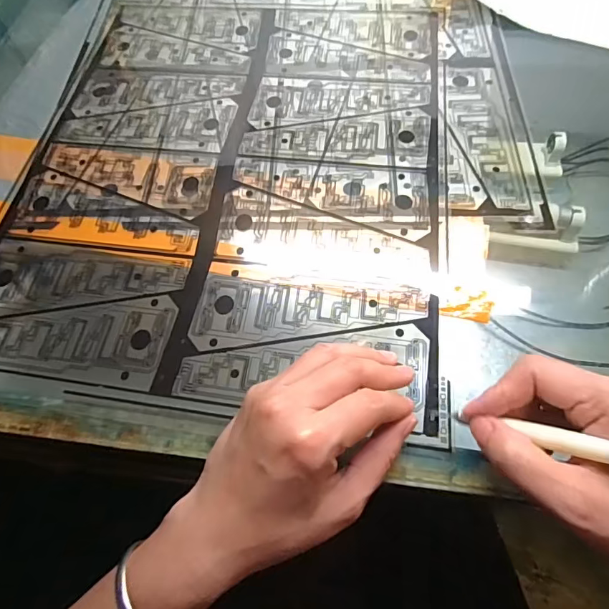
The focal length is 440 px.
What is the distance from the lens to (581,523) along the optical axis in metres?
0.20

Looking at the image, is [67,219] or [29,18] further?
[29,18]

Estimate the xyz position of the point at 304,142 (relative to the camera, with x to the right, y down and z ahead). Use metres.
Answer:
(0.000, -0.137, 0.353)

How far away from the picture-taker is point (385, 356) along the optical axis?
0.881 ft

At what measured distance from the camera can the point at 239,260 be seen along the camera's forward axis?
12.35 inches

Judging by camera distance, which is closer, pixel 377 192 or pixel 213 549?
pixel 213 549

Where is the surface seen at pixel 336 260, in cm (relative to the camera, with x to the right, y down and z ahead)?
(2.2, -3.3, 30.7)

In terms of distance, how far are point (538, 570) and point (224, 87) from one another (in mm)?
1069

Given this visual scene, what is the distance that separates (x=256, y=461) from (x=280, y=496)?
19 millimetres

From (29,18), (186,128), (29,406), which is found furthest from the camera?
(29,18)

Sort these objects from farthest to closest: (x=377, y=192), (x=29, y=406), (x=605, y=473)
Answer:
(x=377, y=192) > (x=29, y=406) > (x=605, y=473)

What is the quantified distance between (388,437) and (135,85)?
0.38 meters

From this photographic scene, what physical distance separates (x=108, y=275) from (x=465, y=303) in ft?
0.81

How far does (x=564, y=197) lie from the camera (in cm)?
52.2

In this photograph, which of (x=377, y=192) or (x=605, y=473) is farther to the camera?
(x=377, y=192)

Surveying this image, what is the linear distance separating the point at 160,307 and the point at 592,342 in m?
0.43

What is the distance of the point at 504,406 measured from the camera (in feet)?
0.77

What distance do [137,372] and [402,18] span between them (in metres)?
0.40

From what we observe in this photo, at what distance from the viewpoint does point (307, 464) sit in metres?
0.21

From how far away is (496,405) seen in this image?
0.23 meters

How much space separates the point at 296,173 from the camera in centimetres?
33.9

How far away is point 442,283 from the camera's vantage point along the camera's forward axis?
0.974 feet

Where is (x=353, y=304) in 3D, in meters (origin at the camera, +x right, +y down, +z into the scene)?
(0.033, -0.002, 0.296)
